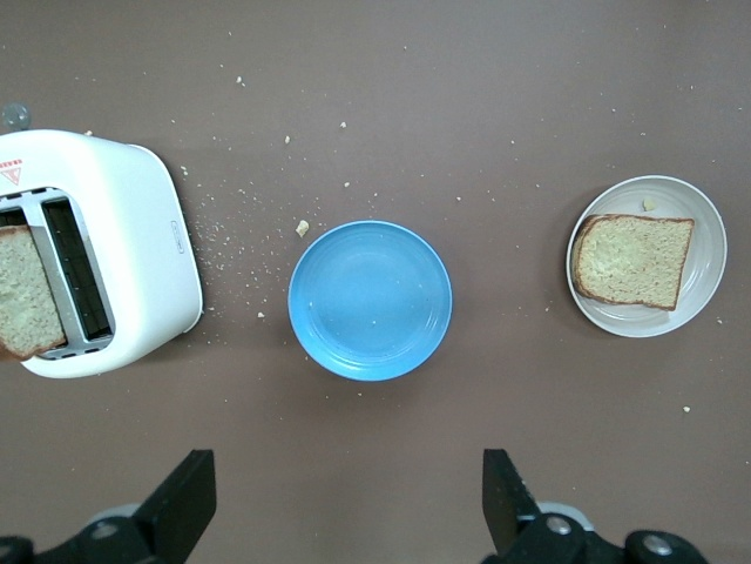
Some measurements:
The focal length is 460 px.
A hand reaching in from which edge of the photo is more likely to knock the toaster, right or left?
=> Left.
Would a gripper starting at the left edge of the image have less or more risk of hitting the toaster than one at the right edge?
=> More.
